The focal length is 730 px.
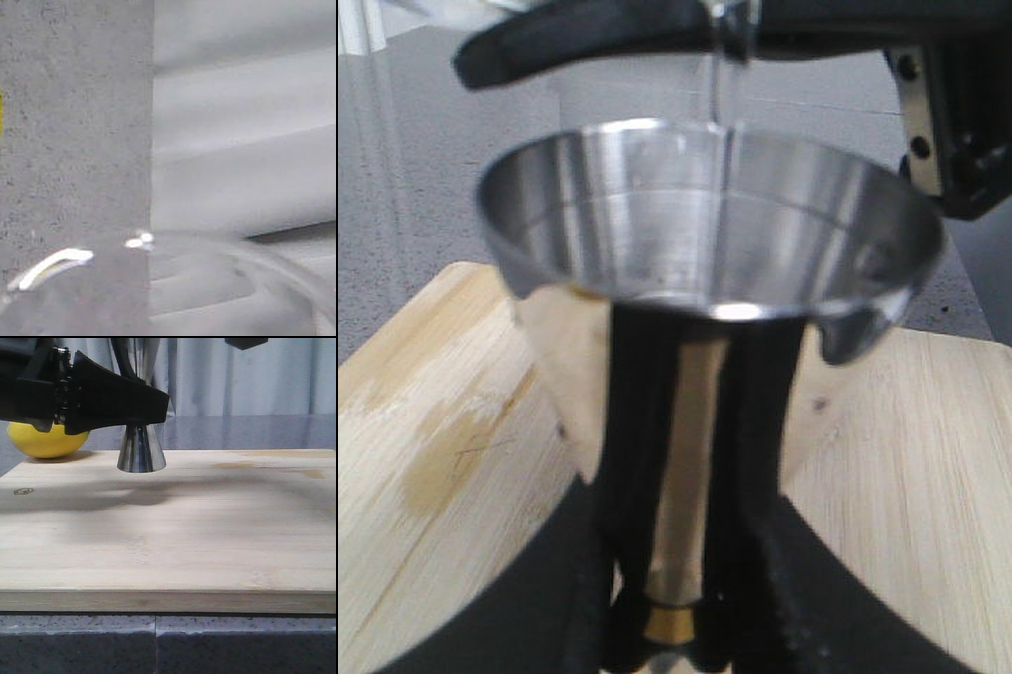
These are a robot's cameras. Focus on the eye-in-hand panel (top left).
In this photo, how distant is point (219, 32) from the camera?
29.02 inches

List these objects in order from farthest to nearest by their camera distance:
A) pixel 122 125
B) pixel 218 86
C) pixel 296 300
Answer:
pixel 218 86 → pixel 122 125 → pixel 296 300

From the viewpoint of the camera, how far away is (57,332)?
0.111 meters

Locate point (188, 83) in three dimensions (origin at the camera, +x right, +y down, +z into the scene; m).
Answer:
(0.020, -0.084, 0.737)

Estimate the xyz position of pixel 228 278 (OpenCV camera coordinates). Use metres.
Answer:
(0.009, 0.017, 0.111)

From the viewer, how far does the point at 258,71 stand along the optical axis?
2.371 feet

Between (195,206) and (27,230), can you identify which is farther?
(195,206)

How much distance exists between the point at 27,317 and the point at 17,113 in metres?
0.386

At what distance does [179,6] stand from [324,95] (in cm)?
18.1

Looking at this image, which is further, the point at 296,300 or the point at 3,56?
the point at 3,56

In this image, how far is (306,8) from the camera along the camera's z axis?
28.00 inches

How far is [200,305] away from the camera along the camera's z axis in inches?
4.52

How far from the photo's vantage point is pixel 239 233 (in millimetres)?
646

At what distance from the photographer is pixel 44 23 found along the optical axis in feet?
1.753

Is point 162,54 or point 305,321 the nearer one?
point 305,321

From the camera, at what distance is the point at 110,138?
0.615 m

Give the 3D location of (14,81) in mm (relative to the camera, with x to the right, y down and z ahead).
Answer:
(-100, -56, 482)

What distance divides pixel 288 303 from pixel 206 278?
13mm

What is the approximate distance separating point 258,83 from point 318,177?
0.132 meters

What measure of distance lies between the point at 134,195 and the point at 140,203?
0.039 feet

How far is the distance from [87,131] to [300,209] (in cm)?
19.4

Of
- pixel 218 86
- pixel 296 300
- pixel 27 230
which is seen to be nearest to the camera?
pixel 296 300

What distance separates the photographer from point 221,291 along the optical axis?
0.113 metres
